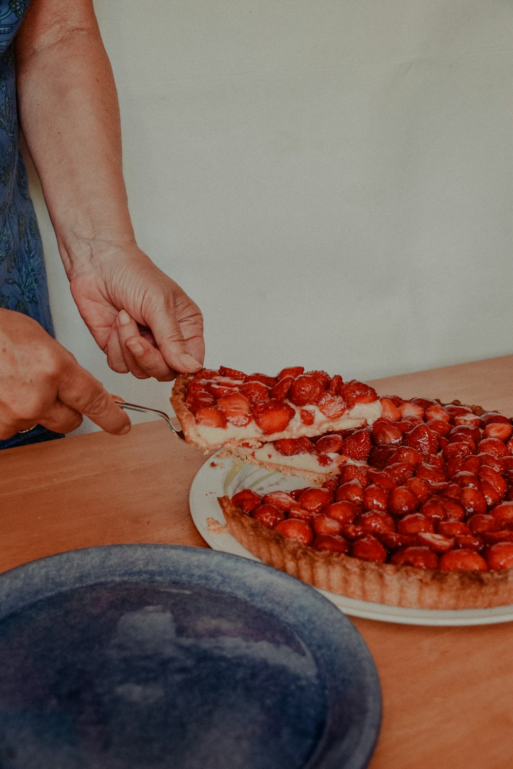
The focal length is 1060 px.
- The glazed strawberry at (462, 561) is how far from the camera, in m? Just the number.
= 0.651
